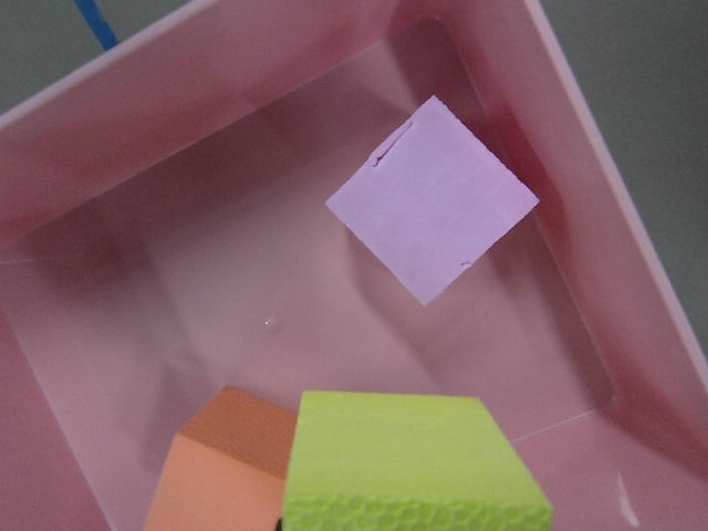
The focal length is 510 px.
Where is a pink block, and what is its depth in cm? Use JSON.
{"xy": [431, 199], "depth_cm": 20.7}
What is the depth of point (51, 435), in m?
0.305
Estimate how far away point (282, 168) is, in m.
0.276
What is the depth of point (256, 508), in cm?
23.1
